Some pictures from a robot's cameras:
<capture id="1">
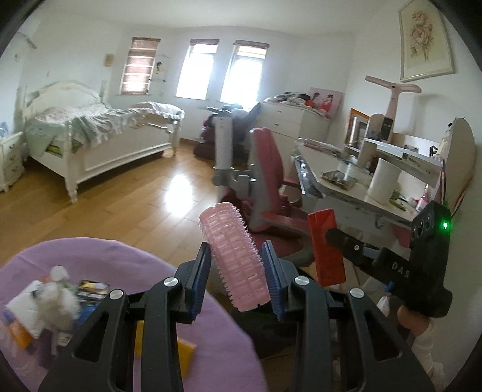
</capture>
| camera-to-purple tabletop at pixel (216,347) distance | 20.4 centimetres |
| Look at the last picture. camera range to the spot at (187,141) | 369.5 centimetres |
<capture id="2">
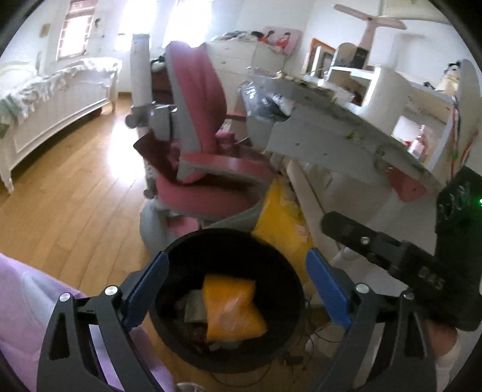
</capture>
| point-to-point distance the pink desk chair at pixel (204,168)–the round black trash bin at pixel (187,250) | 17.6 centimetres |
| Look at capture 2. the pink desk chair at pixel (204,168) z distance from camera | 36.8 centimetres |
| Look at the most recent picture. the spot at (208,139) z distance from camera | 39.6 centimetres |
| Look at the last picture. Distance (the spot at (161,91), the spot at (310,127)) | 254.4 centimetres |
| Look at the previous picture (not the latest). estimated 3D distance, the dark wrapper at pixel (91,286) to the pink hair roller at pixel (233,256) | 29.2 centimetres |
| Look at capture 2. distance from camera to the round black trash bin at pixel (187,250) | 37.8 centimetres |
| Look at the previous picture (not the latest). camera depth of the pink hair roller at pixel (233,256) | 11.0 centimetres |
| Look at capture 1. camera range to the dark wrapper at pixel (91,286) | 22.1 centimetres |
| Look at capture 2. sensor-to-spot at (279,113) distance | 32.4 centimetres |
